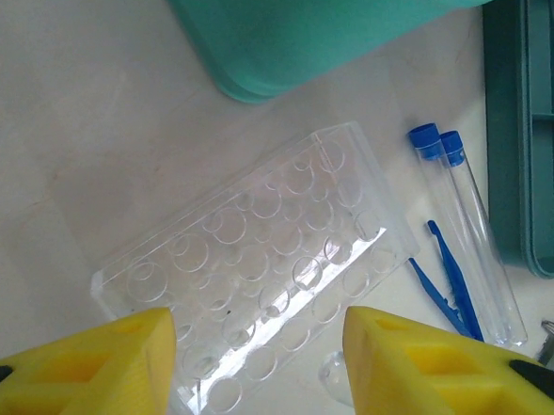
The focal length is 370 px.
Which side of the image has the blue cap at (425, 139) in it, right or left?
right
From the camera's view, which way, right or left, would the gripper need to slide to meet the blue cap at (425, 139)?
right
